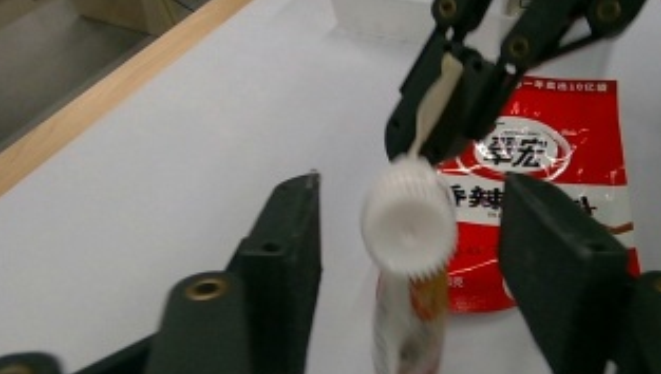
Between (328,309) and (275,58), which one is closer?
(328,309)

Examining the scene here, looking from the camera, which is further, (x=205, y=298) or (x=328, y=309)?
(x=328, y=309)

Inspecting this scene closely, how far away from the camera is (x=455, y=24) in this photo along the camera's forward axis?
5.01 inches

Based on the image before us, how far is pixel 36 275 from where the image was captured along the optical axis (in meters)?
0.341

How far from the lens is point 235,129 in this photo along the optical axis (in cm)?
41.3

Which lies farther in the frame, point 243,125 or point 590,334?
point 243,125

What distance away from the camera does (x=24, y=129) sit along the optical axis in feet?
4.867

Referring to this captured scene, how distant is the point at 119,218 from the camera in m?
0.365

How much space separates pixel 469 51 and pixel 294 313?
0.087 metres

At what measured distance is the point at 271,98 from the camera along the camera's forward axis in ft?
1.429

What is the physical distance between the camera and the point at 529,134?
347 millimetres

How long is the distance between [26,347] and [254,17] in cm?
39.6

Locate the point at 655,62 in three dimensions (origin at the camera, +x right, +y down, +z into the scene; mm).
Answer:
(294, -113, 390)

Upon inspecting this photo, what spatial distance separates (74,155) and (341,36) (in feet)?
0.923

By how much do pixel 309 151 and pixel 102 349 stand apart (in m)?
0.201

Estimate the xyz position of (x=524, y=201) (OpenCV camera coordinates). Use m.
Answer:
(0.038, 0.003, 0.086)

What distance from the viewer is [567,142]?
33.5 cm
